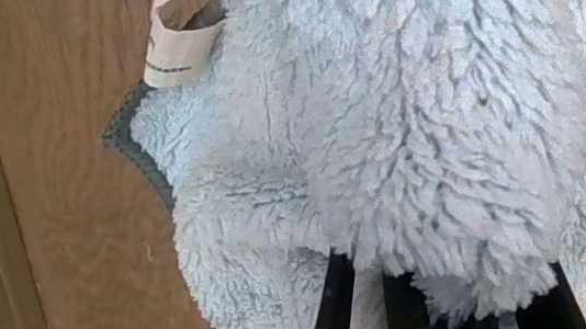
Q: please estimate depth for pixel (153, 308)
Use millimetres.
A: 512
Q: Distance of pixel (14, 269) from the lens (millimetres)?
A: 502
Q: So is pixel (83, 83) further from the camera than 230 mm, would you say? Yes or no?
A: yes
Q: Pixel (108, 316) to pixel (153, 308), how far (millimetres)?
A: 34
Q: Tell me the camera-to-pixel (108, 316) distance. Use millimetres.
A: 518
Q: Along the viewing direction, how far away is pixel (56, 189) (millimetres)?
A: 487
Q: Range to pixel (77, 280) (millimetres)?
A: 511
